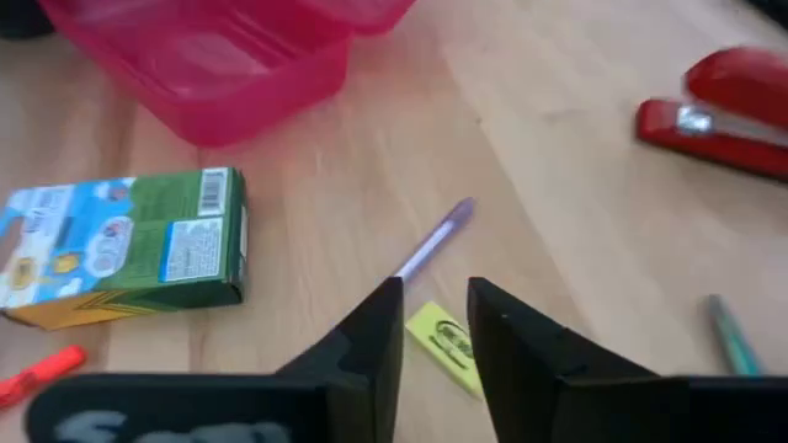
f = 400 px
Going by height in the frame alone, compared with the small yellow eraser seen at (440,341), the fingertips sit higher.
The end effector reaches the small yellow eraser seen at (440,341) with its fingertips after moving 1.1 centimetres right, 6.5 centimetres down and 6.3 centimetres forward.
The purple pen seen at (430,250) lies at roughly 22.3 centimetres from the camera.
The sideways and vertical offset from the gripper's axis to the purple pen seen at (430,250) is 0.9 centimetres right and 3.7 centimetres down.
